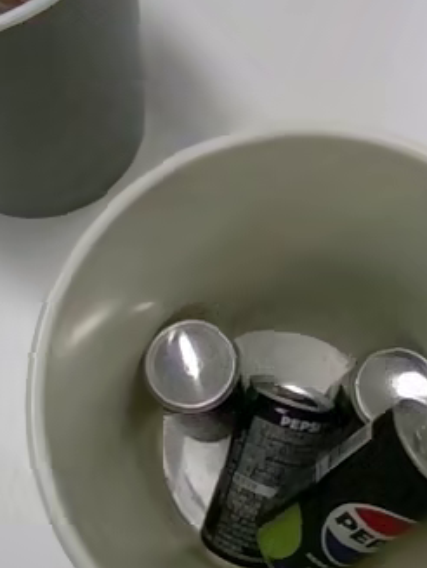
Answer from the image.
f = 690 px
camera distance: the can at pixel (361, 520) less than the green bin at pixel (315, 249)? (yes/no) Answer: Yes
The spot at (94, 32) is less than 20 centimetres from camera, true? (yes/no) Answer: No
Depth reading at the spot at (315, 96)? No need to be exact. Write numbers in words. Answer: Fifty-four centimetres
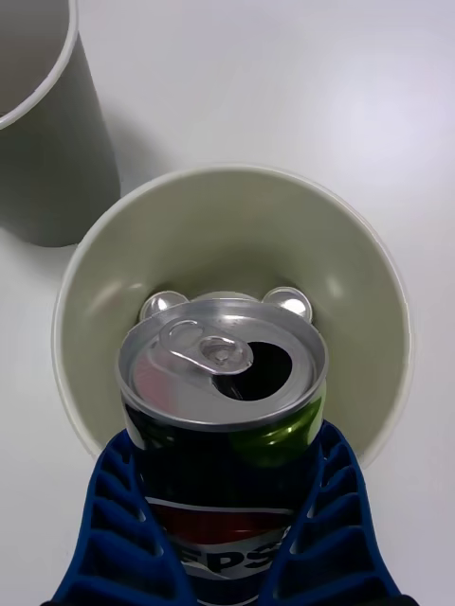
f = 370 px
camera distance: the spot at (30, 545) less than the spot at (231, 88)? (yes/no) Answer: Yes
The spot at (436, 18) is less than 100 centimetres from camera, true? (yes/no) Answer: Yes
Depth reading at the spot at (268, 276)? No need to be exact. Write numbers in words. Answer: Thirty-six centimetres
